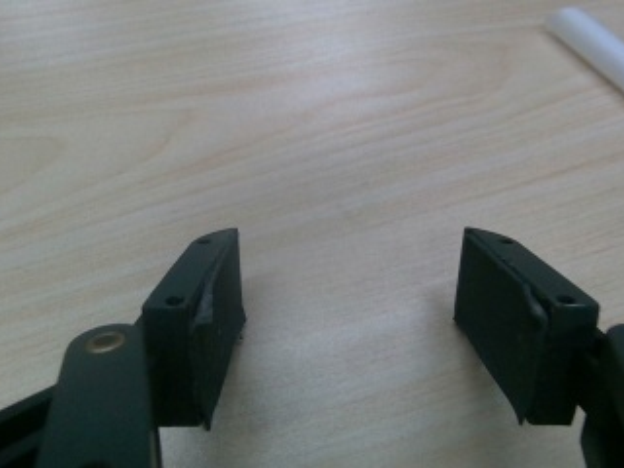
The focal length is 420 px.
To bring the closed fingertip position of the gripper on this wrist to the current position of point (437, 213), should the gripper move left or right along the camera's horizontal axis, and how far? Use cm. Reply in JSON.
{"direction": "right", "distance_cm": 2.9}

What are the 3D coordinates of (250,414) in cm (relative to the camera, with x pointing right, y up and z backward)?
(-1.4, -4.2, -9.9)

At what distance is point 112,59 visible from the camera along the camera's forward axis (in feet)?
0.542

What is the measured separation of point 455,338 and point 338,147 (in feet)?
0.234

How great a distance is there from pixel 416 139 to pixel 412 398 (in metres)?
0.085

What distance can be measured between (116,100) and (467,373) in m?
0.146

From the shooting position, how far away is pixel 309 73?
0.162 metres

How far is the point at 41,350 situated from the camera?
0.106 meters

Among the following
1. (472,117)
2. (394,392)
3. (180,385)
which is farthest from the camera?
(472,117)

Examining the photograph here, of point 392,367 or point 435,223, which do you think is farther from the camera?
point 435,223

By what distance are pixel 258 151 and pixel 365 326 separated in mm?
68

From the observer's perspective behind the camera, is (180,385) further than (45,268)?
No

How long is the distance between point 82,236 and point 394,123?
0.352 ft

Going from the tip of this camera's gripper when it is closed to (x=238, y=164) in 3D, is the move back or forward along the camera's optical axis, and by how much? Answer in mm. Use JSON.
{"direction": "forward", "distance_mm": 25}

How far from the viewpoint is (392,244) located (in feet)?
0.407

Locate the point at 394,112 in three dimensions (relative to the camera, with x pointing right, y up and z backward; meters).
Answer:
(0.030, 0.044, -0.152)

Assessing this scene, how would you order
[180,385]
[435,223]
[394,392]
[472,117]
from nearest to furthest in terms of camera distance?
[180,385]
[394,392]
[435,223]
[472,117]

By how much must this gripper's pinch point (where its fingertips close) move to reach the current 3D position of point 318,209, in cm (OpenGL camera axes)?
(-0.7, 1.5, -1.6)

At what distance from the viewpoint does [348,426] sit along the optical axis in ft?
0.322

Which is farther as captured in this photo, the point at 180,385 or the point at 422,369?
the point at 422,369

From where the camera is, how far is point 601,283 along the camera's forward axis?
11.8 centimetres

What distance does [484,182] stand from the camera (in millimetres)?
137

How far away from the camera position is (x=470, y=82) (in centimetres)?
16.1

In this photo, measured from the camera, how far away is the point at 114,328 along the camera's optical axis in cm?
6.7

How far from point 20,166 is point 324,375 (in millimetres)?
118

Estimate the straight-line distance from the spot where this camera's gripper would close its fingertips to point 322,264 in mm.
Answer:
9

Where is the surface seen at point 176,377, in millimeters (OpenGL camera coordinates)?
(-22, -23, -68)
